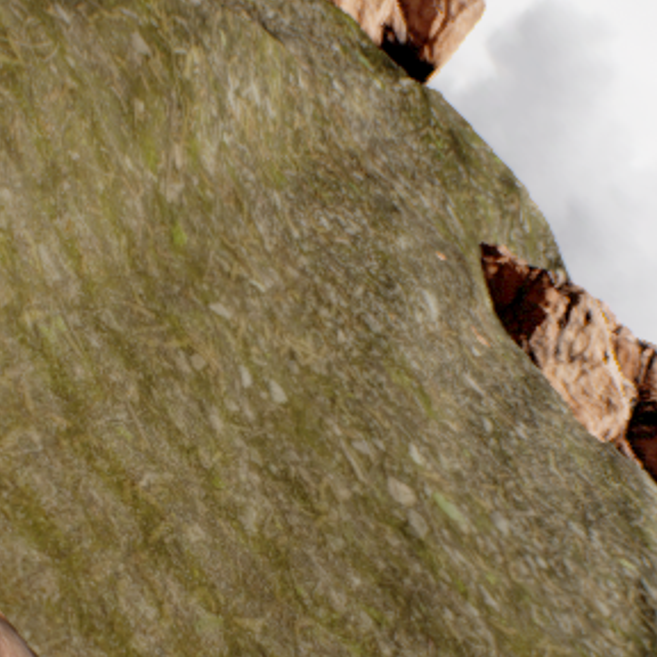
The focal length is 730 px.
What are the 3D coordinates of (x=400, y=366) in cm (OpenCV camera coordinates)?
(302, 190, 3418)

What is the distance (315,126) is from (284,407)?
93.0ft

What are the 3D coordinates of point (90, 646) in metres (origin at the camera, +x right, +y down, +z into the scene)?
(-4.19, 5.64, 11.75)

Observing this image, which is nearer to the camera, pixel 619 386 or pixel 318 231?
pixel 318 231

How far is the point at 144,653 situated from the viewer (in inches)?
500

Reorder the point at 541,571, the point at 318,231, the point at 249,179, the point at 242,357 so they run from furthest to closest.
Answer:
the point at 318,231 > the point at 249,179 > the point at 541,571 > the point at 242,357

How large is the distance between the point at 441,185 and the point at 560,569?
39448 mm

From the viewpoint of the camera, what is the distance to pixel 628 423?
5673cm

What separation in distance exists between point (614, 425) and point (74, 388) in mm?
44032

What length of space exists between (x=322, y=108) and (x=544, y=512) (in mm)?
30354

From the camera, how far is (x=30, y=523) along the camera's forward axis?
12.8 metres

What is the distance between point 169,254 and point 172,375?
6080mm

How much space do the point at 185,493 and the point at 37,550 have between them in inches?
214

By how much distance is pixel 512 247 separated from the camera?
7182 cm

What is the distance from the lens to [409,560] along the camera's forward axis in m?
23.1

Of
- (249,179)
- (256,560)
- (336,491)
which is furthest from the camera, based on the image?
(249,179)

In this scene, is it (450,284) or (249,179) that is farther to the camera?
(450,284)

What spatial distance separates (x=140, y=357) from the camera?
20.0 meters

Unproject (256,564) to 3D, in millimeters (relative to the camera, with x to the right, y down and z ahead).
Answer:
(-1764, 5930, 17655)

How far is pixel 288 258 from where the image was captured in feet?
110

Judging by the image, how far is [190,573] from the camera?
1545 cm

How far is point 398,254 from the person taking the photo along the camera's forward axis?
43.7 metres

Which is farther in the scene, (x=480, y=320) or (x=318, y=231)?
(x=480, y=320)
